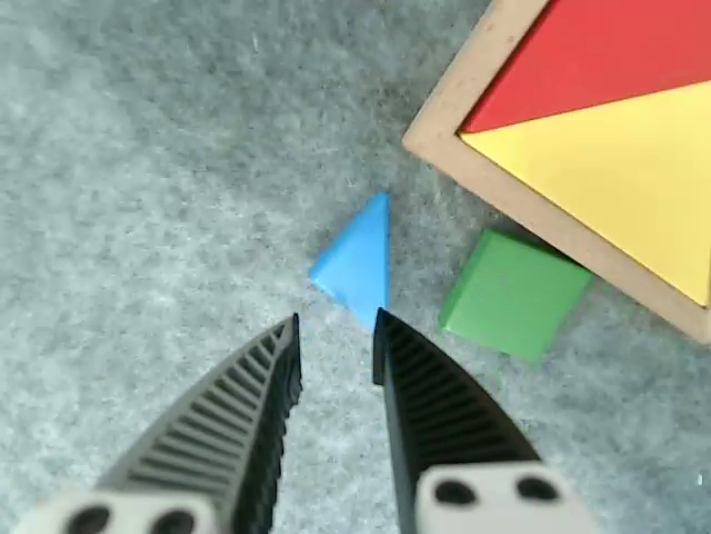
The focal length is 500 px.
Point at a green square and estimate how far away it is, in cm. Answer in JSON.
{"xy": [514, 294], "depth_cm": 15.5}
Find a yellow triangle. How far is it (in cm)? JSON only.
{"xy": [626, 164], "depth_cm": 13.8}
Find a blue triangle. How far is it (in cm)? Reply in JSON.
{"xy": [351, 269], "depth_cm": 15.2}
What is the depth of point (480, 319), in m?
0.16
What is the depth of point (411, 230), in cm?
15.7
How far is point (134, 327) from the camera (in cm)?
17.1
